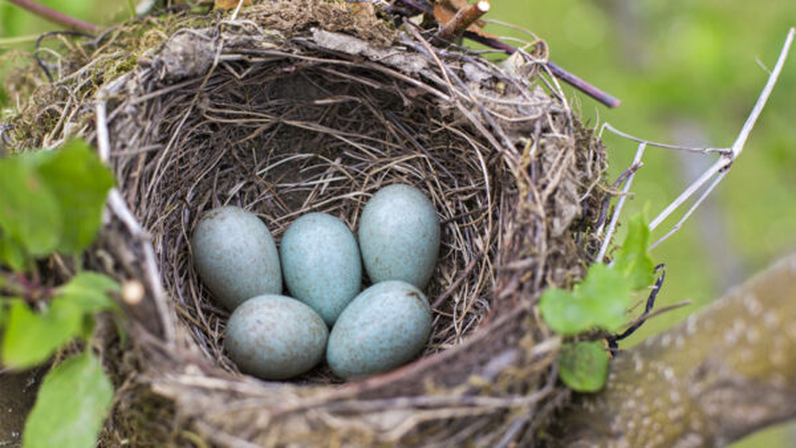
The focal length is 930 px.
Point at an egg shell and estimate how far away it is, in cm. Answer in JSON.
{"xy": [321, 264], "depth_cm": 26.7}
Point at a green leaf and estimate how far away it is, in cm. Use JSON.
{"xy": [77, 192], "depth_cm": 18.3}
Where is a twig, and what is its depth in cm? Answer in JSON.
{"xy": [135, 227], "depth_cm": 20.2}
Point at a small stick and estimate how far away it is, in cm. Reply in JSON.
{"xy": [735, 147], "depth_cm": 23.6}
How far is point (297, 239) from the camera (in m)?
0.27
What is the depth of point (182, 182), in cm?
25.9
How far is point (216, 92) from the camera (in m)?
0.26
